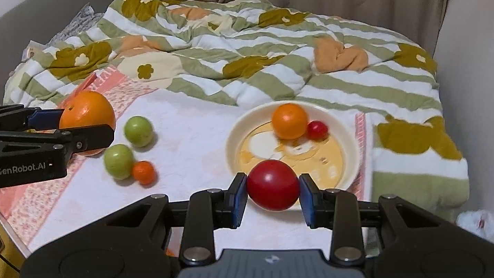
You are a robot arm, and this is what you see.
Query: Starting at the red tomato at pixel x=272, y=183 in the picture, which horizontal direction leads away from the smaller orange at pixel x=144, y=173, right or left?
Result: right
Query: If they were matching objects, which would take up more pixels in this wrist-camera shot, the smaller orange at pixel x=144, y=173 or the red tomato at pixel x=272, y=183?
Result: the red tomato
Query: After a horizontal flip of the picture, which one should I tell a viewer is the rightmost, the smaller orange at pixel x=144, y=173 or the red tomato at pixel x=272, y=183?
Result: the smaller orange
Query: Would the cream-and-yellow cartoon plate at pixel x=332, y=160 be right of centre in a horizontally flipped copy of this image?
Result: no
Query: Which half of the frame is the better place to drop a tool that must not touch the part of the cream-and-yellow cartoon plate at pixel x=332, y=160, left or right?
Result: left
